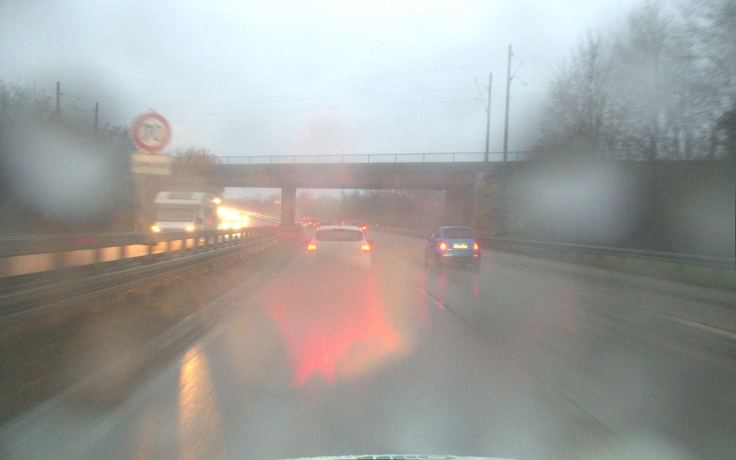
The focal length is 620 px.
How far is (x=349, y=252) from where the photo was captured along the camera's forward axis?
14509 mm

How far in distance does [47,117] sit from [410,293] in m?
8.08

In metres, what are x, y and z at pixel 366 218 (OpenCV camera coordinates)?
(-0.18, -0.17, 14.53)

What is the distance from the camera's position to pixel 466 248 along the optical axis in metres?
21.3

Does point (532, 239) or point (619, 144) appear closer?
point (619, 144)

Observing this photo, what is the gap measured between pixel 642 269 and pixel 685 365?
1523 cm

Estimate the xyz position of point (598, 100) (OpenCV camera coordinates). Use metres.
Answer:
(11.64, -6.23, 32.12)

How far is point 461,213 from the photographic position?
21.4 metres

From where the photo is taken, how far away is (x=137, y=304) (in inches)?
408

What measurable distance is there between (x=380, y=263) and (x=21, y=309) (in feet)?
29.8

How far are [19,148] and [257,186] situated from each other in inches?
170

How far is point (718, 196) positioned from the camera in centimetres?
2479

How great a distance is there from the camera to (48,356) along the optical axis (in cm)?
654

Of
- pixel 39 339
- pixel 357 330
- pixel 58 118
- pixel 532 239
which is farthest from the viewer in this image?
pixel 532 239

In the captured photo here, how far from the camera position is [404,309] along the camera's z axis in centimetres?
1440

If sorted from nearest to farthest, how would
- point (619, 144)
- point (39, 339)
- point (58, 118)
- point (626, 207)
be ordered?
point (39, 339)
point (58, 118)
point (619, 144)
point (626, 207)

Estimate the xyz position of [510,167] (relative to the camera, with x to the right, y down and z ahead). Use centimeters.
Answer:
(1037, -426, 4718)

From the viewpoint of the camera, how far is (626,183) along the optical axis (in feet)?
99.7

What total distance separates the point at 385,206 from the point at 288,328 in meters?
3.52

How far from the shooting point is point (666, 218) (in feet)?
89.9

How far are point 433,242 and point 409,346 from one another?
13.7 metres

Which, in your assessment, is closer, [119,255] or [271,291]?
[119,255]
